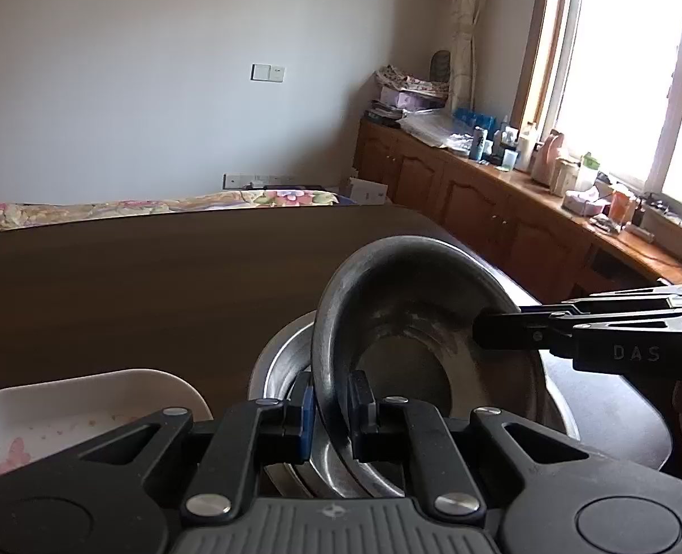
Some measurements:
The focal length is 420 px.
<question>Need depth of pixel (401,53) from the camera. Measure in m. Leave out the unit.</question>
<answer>2.06</answer>
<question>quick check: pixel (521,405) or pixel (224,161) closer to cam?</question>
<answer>pixel (521,405)</answer>
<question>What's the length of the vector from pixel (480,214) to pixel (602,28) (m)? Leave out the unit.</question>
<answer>1.08</answer>
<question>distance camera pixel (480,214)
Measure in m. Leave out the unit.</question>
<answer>1.53</answer>
